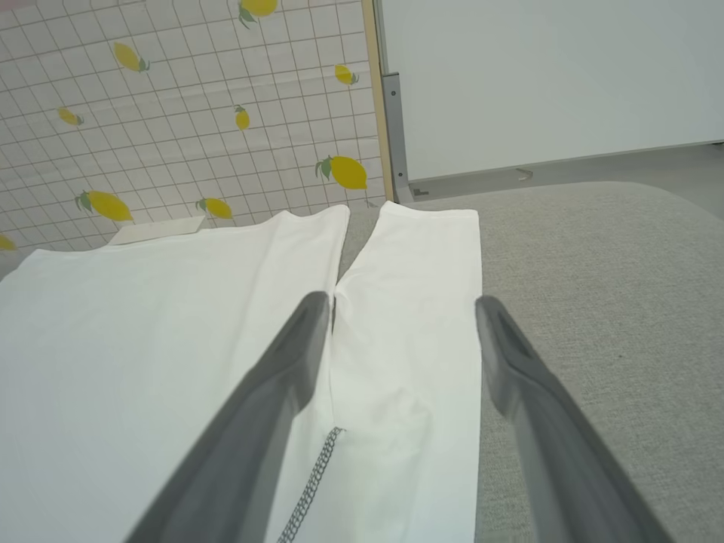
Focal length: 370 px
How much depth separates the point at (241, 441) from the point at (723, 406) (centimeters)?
12

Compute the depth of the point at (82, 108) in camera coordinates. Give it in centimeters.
80

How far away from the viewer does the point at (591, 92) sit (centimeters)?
96

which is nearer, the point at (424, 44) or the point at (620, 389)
point at (620, 389)

